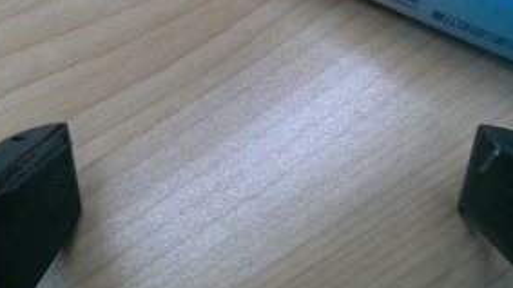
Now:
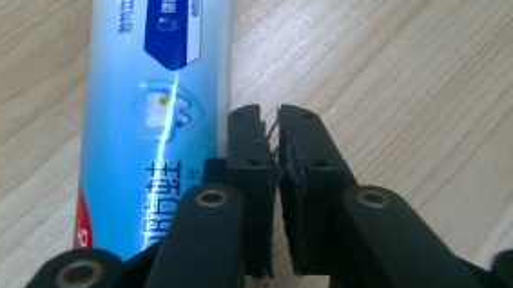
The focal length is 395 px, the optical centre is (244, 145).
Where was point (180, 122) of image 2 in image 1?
moved
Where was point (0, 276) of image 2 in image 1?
[121, 159]
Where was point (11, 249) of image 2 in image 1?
[135, 135]
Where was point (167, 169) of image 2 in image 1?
moved
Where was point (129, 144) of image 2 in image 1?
moved
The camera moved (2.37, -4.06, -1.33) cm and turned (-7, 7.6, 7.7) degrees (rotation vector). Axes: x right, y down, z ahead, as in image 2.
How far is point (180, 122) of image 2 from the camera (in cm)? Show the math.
Same point in image 1: it moved, so can't triangulate
Depth ≈ 9.8 cm
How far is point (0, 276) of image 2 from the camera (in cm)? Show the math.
Same point in image 1: (121, 159)
Lens distortion: small
With the camera's turn undone = (121, 159) rotated by (7, -7.6, -7.7) degrees = (61, 131)
Shift in y = 131 − 276 = -145 px
Pixels from centre = 131 − 145 = -14 px
Depth = (focal length × move down − pixels from centre × move ahead) ÷ shift = (395 × (-4.06) − (-14) × (-1.33)) ÷ (-145) = (-1603.7 − 18.62) ÷ (-145) = -1622.32 ÷ (-145) = 11.2 cm
